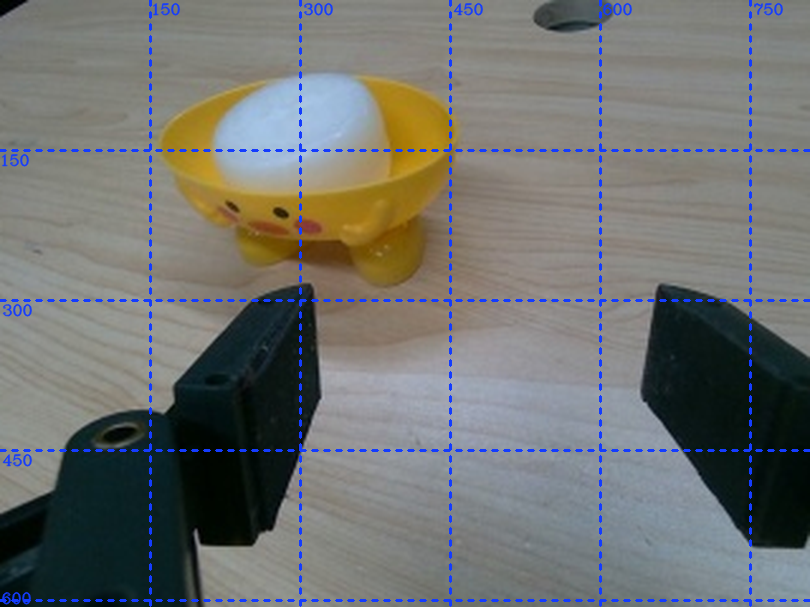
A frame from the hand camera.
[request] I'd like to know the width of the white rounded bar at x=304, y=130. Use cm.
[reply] 6 cm
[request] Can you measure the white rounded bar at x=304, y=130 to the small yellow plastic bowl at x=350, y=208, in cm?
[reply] 3 cm
